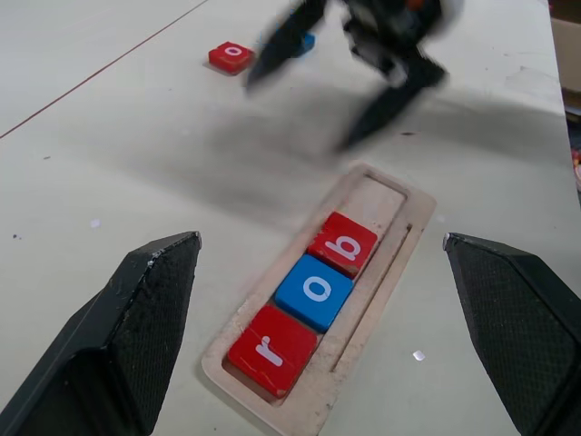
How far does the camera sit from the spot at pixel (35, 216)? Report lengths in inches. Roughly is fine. Estimated at 8 inches.
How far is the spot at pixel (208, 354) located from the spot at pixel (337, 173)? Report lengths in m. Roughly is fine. Roughly 0.15 meters.
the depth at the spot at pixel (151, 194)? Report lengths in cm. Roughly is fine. It's about 22 centimeters away.
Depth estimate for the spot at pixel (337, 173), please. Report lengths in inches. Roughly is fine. About 10 inches from the camera.
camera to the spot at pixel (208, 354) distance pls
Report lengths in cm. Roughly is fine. Around 16 centimeters.
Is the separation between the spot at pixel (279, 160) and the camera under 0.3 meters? yes
